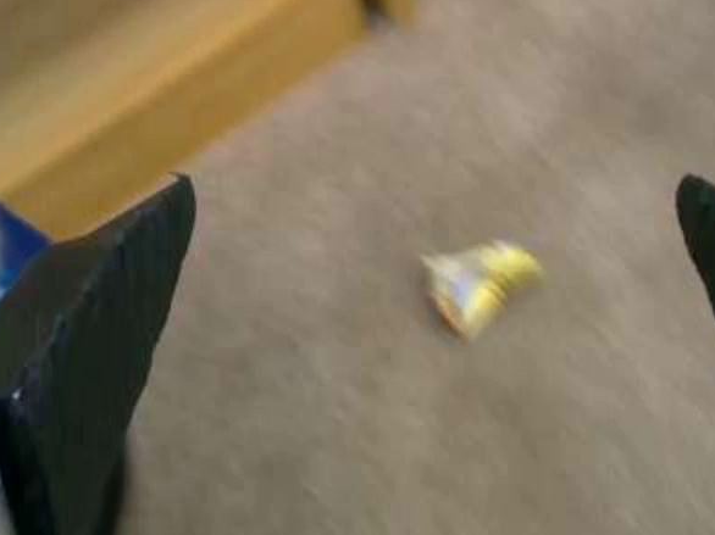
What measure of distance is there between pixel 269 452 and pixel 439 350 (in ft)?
0.57

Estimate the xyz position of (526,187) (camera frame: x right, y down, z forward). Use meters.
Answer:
(0.189, -0.067, 0.645)

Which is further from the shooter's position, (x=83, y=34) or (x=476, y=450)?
(x=83, y=34)

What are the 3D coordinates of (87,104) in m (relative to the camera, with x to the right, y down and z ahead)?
(-0.314, -0.144, 0.700)

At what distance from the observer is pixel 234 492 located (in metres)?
0.55

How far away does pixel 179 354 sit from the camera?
2.045ft

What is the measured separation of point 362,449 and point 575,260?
10.03 inches

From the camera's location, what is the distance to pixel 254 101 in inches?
30.33

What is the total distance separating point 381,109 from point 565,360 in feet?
1.10

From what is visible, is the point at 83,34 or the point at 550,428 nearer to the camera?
the point at 550,428

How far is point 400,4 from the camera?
80.3 centimetres

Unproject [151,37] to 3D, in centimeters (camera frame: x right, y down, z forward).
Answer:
(-25.7, -21.8, 74.4)

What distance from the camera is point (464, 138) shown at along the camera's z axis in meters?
0.70

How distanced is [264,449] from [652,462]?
34.0 cm

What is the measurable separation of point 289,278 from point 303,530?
202mm

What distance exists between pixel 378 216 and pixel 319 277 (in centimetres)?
8.6

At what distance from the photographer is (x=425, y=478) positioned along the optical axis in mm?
529

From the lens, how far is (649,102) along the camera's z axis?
2.182 feet

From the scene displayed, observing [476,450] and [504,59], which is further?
[504,59]

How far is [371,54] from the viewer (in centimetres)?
80.0

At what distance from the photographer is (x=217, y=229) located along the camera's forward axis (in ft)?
2.28
